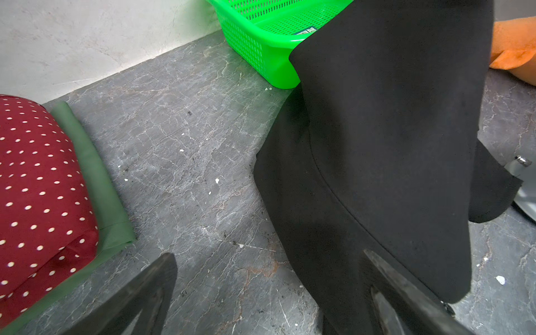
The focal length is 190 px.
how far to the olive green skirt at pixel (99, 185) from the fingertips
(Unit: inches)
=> 9 in.
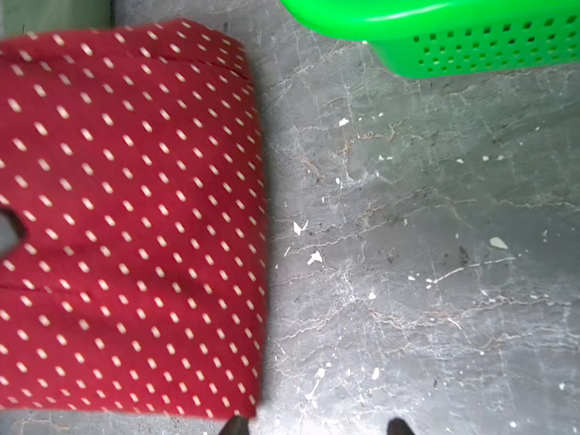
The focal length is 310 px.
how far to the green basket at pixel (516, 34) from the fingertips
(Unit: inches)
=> 6 in.
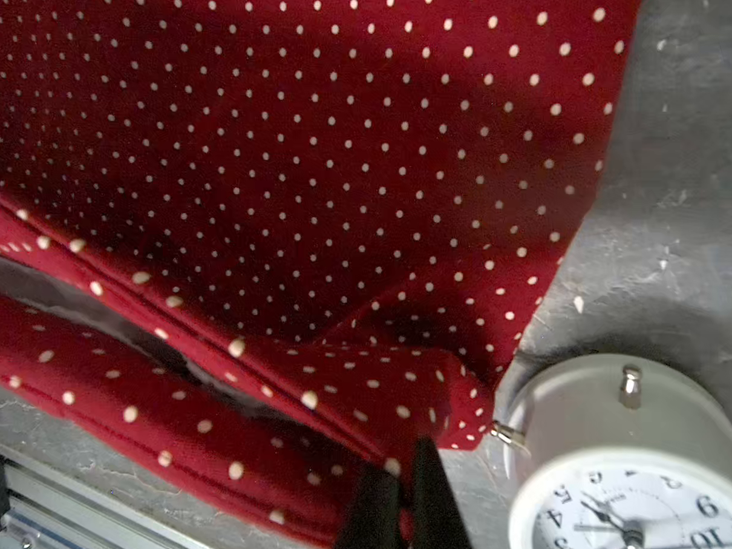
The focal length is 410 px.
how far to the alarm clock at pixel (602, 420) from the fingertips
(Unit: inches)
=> 3 in.
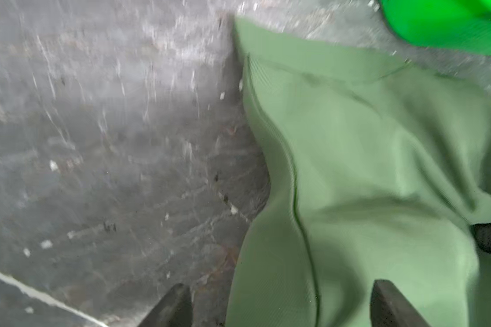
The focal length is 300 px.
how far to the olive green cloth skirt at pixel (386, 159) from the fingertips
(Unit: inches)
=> 5 in.
